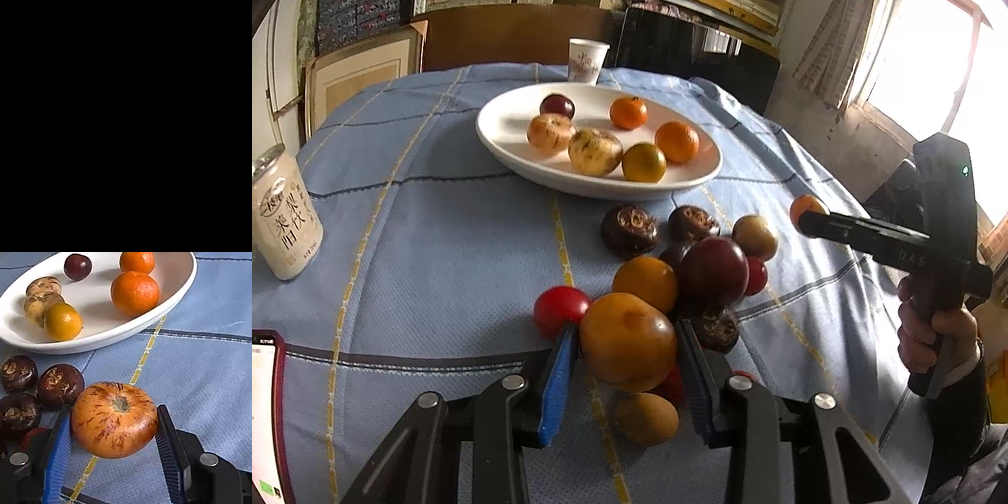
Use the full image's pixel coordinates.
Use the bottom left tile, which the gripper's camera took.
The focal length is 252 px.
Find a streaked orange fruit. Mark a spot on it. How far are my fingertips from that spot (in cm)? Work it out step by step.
Where the fingertips would meet: pixel (117, 417), depth: about 12.9 cm
Streaked orange fruit: pixel (115, 424), depth: about 10.2 cm
Forward = object depth - fingertip depth = 10.2 - 12.9 = -2.7 cm
Right of the fingertips: about -0.1 cm
Down from the fingertips: about -0.5 cm
Total distance = sqrt(forward^2 + right^2 + down^2) = sqrt((-2.7)^2 + (-0.1)^2 + (-0.5)^2) = 2.7 cm
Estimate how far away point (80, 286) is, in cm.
34.1
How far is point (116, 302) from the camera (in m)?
0.243
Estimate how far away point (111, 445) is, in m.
0.102
